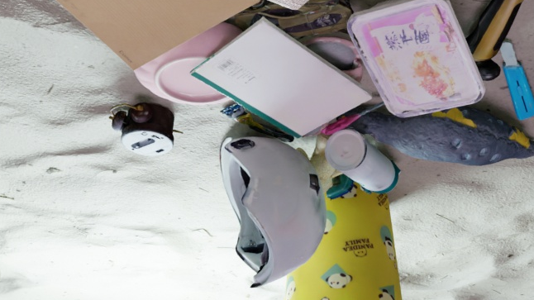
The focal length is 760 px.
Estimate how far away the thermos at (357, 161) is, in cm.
124.8
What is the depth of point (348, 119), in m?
1.137
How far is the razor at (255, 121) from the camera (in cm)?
122.8
